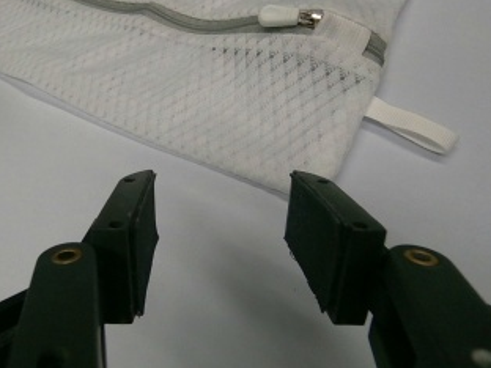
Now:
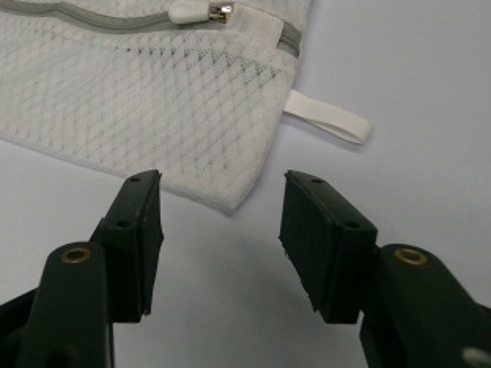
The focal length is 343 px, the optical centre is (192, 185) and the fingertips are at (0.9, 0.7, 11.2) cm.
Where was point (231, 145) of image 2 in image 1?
[312, 144]
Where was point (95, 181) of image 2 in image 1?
[173, 167]
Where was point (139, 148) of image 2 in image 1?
[220, 139]
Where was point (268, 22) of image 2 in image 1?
[355, 31]
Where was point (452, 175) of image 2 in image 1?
out of view
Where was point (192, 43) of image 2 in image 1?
[278, 46]
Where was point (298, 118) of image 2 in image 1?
[378, 125]
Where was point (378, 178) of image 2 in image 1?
[460, 189]
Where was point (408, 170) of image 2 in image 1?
out of view
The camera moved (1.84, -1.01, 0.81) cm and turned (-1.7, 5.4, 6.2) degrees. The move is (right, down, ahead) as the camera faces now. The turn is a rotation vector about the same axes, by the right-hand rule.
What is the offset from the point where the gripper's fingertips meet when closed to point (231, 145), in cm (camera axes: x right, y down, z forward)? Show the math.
Same point in image 1: (312, 144)
Lens distortion: small
With the camera's turn undone = (312, 144) rotated by (1.7, -5.4, -6.2) degrees = (272, 124)
Disparity in x = 272 - 231 = 41 px
Pixels from centre = 272 - 192 = 80 px
Depth = (focal length · move right - pixels from centre · move ahead) / disparity = (343 · 1.84 - 80 · 0.81) / 41 = (631.12 - 64.8) / 41 = 566.32 / 41 = 13.8 cm
Right of the camera = (x - centre x) · depth / focal length = (231 - 192) · 13.8 / 343 = 1.6 cm
Down from the camera = (y - centre y) · depth / focal length = (145 - 185) · 13.8 / 343 = -1.6 cm
From the fingertips = (right, down, depth) - fingertips = (1.6, -1.6, 13.8) - (0.9, 0.7, 11.2) = (0.7, -2.3, 2.6) cm
Between the fingers? no
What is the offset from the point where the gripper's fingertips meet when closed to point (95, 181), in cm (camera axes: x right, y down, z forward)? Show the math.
Same point in image 1: (173, 167)
Lens distortion: small
With the camera's turn undone = (173, 167) rotated by (1.7, -5.4, -6.2) degrees = (138, 161)
Disparity in x = 138 - 95 = 43 px
Pixels from centre = 138 - 192 = -54 px
Depth = (focal length · move right - pixels from centre · move ahead) / disparity = (343 · 1.84 - (-54) · 0.81) / 43 = (631.12 - (-43.74)) / 43 = 674.86 / 43 = 15.7 cm
Right of the camera = (x - centre x) · depth / focal length = (95 - 192) · 15.7 / 343 = -4.4 cm
Down from the camera = (y - centre y) · depth / focal length = (181 - 185) · 15.7 / 343 = -0.2 cm
From the fingertips = (right, down, depth) - fingertips = (-4.4, -0.2, 15.7) - (0.9, 0.7, 11.2) = (-5.3, -0.9, 4.5) cm
Between the fingers? no
